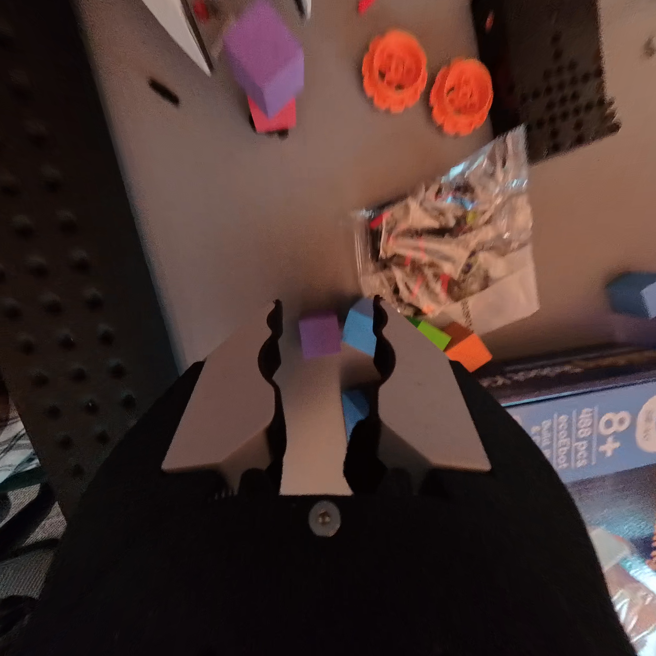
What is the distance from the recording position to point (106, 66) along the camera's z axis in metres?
0.16

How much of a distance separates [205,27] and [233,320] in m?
0.17

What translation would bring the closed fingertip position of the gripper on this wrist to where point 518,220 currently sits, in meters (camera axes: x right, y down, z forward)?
(0.130, -0.059, 0.036)

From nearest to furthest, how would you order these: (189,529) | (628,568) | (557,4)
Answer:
1. (189,529)
2. (557,4)
3. (628,568)

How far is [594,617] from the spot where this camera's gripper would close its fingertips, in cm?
13.2

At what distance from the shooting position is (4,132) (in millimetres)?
141

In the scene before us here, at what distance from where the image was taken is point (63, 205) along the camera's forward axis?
150 mm

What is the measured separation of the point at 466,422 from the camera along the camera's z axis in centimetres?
7.2

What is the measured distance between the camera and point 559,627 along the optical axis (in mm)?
38

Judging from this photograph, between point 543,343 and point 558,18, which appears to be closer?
point 558,18

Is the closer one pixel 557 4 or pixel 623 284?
pixel 557 4

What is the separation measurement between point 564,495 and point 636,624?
0.733 feet

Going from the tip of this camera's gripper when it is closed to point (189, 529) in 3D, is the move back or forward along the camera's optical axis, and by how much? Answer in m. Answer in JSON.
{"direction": "back", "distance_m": 0.105}

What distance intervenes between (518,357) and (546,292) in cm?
5.5

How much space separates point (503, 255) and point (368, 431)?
0.511 feet

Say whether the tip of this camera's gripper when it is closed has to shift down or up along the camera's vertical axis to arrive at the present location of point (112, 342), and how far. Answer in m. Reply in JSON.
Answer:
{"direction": "down", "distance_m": 0.024}

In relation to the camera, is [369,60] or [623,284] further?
[623,284]

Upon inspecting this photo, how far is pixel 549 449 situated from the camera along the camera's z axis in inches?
6.73

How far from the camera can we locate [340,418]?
21.8 centimetres

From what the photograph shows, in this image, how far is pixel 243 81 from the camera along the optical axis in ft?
0.43

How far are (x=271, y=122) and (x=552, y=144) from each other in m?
0.17

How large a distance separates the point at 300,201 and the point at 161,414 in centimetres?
15.6

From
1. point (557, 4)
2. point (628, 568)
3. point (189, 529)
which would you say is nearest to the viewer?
point (189, 529)

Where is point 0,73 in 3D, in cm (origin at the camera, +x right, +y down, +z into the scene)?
(-16.2, -12.6, 13.6)

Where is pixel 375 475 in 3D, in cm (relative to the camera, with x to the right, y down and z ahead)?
(3.5, 11.0, 20.5)

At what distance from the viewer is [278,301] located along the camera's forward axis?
13.4 centimetres

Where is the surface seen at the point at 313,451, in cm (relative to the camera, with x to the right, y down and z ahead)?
(-1.2, 9.9, 22.0)
